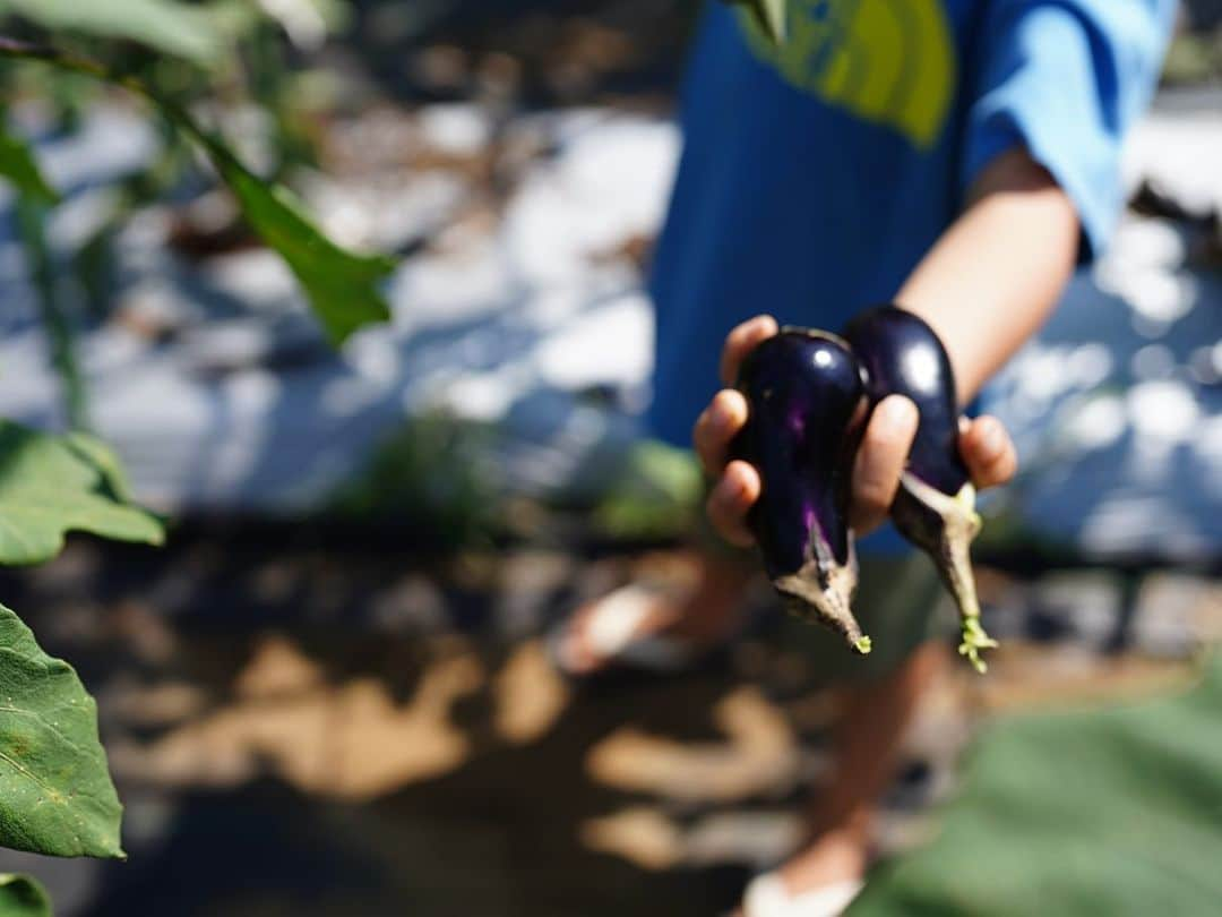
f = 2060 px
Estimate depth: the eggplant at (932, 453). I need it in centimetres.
About 73.1 centimetres.
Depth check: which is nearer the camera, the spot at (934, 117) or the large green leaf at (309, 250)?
The large green leaf at (309, 250).
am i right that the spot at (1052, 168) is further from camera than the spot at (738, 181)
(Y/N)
N.
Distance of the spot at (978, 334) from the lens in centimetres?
About 83.2 centimetres.
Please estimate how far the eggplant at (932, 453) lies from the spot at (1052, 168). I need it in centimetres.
About 19.0 centimetres.
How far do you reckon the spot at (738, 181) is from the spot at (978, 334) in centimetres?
About 33.1 centimetres.
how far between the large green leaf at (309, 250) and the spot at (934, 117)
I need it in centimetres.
About 36.7 centimetres.
